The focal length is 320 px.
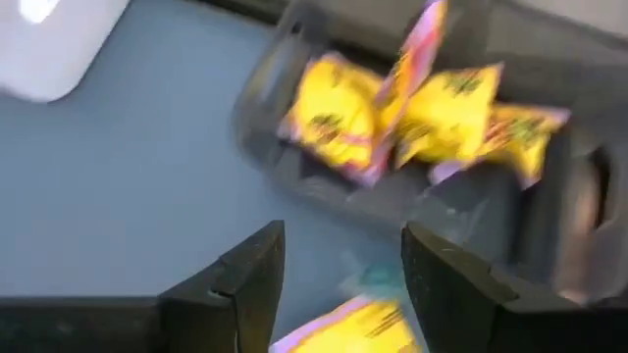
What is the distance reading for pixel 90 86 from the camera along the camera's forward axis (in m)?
0.233

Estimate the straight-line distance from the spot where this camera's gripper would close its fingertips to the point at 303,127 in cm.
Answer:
9.4

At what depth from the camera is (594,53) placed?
17.8cm

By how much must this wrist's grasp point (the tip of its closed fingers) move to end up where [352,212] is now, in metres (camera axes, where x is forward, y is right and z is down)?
(0.106, 0.014, 0.004)

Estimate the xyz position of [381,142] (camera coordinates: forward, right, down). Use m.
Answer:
(0.194, 0.039, -0.022)

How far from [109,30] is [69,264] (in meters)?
0.172

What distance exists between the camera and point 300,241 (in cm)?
20.9

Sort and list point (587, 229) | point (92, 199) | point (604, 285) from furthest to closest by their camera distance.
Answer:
1. point (92, 199)
2. point (587, 229)
3. point (604, 285)

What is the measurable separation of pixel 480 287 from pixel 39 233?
254 millimetres

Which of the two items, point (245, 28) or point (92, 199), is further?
point (245, 28)

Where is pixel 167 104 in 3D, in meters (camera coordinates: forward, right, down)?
(0.232, -0.109, -0.055)

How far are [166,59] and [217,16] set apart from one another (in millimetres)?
54

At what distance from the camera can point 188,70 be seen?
24.0cm

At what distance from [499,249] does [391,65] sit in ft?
0.502

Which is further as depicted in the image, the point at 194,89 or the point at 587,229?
the point at 194,89

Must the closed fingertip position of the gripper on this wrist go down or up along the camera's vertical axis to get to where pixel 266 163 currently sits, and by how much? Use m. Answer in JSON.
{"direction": "up", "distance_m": 0.030}

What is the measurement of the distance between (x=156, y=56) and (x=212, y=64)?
4.4 centimetres

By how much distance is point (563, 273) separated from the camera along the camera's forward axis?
16.5 centimetres

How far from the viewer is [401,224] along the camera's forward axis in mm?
213

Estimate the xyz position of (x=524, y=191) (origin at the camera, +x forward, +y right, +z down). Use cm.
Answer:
(21.9, 14.4, 0.9)

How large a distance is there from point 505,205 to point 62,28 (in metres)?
0.331

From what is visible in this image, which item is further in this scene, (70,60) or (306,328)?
(70,60)

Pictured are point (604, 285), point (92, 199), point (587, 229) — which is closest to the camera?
point (604, 285)

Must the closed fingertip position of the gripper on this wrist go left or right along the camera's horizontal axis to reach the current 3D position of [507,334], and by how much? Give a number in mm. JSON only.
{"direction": "right", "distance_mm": 23}

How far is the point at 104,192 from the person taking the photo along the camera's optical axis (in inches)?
8.37

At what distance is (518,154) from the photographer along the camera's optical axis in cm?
19.3

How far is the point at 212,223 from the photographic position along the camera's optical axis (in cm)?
21.0
